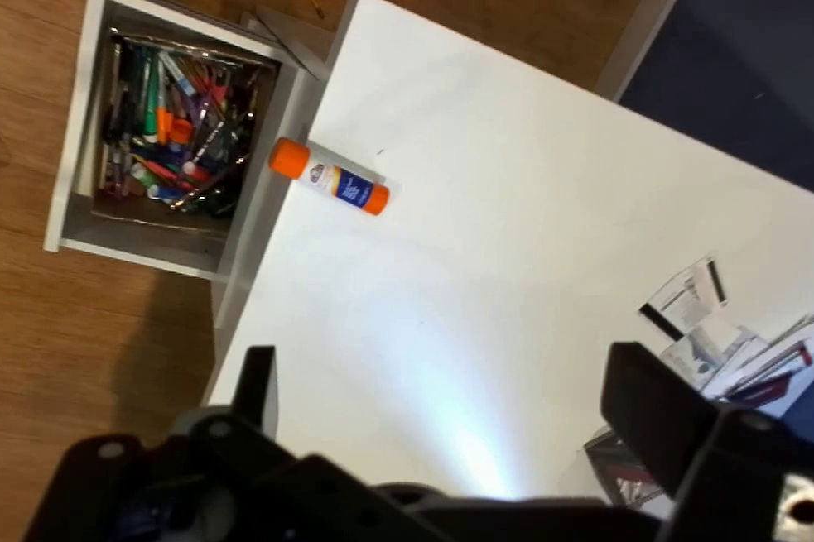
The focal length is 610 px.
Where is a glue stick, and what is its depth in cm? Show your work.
Pixel: (308, 168)
Edge pixels: (272, 151), (387, 202)
Size in the image = sqrt((387 - 272)^2 + (202 - 151)^2) = 126 px
Physical size ≈ 10.5 cm
Distance from the camera = focal length * physical size / size in the image = 610 * 10.5 / 126 = 50.8 cm
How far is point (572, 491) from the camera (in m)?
0.791
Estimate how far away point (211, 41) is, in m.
0.743
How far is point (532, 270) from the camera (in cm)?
60.8
